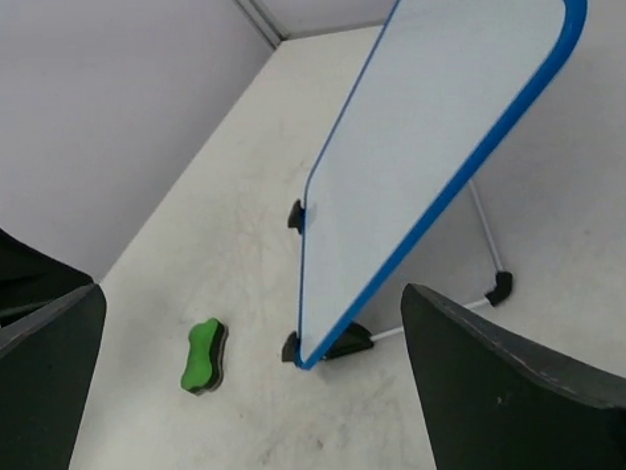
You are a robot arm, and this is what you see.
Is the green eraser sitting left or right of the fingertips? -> left
